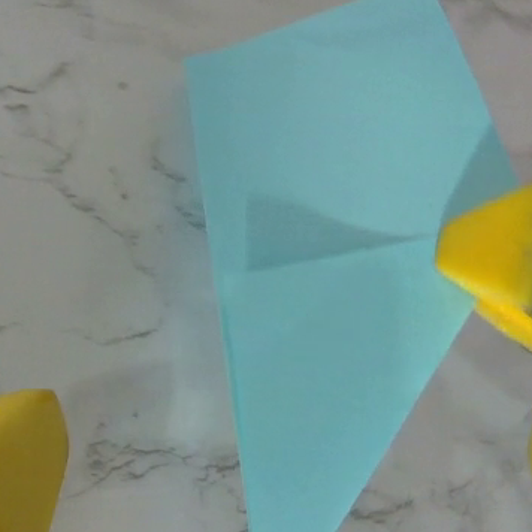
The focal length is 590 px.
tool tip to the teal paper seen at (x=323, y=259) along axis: 81mm
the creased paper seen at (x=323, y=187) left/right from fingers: 7mm right
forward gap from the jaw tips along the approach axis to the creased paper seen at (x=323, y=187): 99mm
